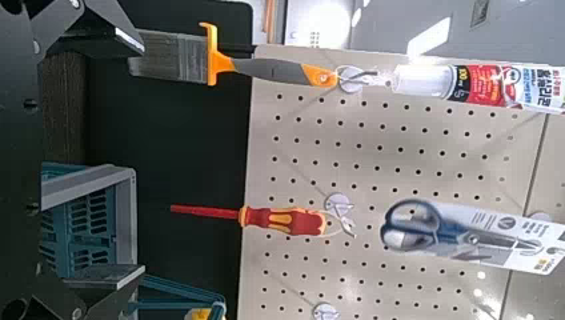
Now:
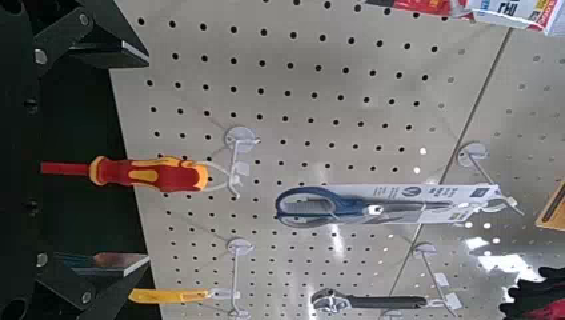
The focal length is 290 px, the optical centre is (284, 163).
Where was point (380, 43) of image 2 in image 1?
[446, 132]
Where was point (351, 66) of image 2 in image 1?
[425, 148]
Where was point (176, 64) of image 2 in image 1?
[296, 146]
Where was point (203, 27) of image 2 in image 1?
[319, 121]
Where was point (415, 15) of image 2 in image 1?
[470, 113]
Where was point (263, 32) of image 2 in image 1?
[361, 124]
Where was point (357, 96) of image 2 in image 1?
[432, 171]
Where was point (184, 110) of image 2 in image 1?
[296, 179]
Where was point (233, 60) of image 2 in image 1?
[338, 143]
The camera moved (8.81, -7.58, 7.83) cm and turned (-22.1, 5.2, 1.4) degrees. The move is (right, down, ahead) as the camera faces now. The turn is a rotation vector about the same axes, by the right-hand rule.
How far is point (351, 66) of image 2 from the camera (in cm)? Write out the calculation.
Match in image 1: (425, 148)
Lens distortion: small
Without the rotation = (425, 148) rotated by (22.1, -5.2, -1.4) degrees = (404, 27)
Parallax in x = 404 - 351 = 53 px
Pixels from centre = 404 - 284 = 120 px
Depth = (focal length * move right - pixels from centre * move ahead) / parallax = (290 * 8.81 - 120 * 7.83) / 53 = (2554.9 - 939.6) / 53 = 1615.3 / 53 = 30.5 cm
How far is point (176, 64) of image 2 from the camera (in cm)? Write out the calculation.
Match in image 1: (296, 146)
Lens distortion: small
Without the rotation = (296, 146) rotated by (22.1, -5.2, -1.4) degrees = (267, 25)
Parallax in x = 267 - 176 = 91 px
Pixels from centre = 267 - 284 = -17 px
Depth = (focal length * move right - pixels from centre * move ahead) / parallax = (290 * 8.81 - (-17) * 7.83) / 91 = (2554.9 - (-133.11)) / 91 = 2688.01 / 91 = 29.5 cm
